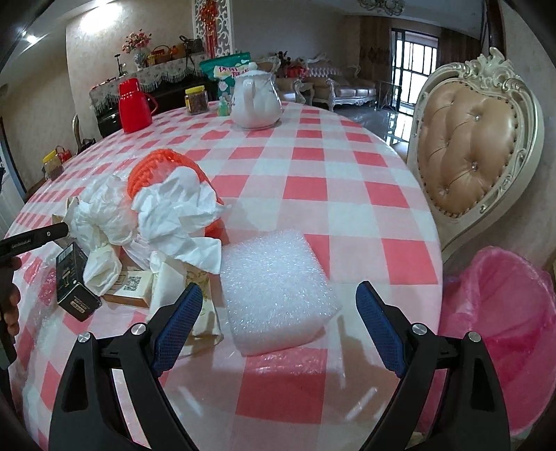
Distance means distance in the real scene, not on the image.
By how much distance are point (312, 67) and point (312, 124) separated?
13.307 feet

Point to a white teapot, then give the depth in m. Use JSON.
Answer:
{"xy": [257, 101], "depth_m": 0.409}

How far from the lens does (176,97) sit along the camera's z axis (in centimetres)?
196.4

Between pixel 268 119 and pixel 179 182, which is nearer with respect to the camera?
pixel 179 182

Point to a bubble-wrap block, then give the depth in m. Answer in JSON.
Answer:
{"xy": [275, 264], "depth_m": 0.128}

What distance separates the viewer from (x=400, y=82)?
11.959 feet

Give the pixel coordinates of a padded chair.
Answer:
(466,146)

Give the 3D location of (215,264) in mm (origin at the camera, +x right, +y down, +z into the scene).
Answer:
(-39, 21, 123)

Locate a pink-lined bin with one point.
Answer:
(504, 319)

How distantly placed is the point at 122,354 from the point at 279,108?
52.8cm

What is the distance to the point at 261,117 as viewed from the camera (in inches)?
17.30

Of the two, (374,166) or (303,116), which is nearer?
(374,166)

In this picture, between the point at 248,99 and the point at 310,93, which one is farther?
the point at 310,93

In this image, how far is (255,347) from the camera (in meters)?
0.117

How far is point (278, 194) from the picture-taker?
270 millimetres

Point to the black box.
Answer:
(73, 281)

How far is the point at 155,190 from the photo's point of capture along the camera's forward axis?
0.112 m

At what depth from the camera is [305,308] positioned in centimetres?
11.0

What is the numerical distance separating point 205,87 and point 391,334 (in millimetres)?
2948

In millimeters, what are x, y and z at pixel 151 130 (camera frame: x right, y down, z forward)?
(-469, -361, 619)

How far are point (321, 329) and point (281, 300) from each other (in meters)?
0.057

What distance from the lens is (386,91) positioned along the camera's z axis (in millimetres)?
3885
